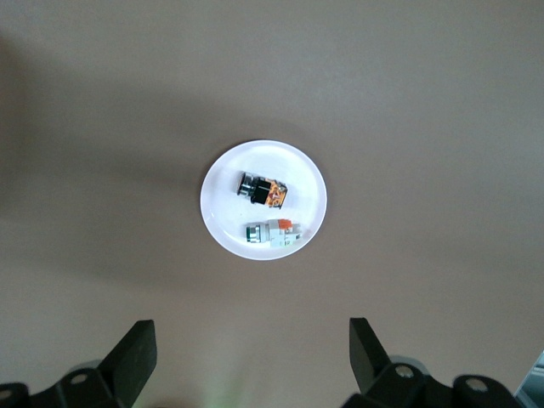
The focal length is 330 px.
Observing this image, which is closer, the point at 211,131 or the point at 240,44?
the point at 240,44

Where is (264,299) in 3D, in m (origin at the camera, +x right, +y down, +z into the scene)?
(-0.016, 0.160, 0.557)

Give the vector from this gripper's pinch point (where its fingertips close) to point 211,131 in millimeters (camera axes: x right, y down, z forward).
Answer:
(-77, -163, 296)

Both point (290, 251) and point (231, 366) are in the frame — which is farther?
point (231, 366)

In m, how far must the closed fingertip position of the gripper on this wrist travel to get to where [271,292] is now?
0.399

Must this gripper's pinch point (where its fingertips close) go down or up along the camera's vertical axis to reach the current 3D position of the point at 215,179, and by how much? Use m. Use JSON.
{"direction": "up", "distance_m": 0.097}

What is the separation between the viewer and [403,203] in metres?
0.514

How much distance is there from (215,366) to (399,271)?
0.370 m

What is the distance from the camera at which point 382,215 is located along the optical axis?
519 mm

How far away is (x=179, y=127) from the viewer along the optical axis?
0.456m

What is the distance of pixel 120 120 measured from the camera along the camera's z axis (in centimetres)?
44.7

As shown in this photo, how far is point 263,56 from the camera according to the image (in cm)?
43.2

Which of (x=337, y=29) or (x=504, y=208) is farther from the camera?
(x=504, y=208)

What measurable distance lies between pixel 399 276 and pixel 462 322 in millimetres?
169

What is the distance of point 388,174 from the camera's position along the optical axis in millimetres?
497

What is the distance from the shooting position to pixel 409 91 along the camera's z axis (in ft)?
1.503

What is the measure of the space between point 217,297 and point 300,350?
0.612 ft

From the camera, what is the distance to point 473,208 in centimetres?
52.4

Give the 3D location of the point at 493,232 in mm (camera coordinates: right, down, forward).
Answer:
(363, 45, 540)

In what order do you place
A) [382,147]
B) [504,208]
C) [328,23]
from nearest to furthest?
1. [328,23]
2. [382,147]
3. [504,208]

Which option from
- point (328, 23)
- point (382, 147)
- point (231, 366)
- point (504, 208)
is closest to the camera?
point (328, 23)

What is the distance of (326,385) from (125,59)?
0.646m

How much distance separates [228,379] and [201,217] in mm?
326

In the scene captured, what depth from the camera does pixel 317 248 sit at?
0.531 meters

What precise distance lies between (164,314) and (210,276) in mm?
109

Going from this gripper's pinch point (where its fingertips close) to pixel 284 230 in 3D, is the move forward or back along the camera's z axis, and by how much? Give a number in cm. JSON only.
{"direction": "forward", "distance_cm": 31.3}

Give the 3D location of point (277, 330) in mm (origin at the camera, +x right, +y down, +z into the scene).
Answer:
(6, 220, 579)
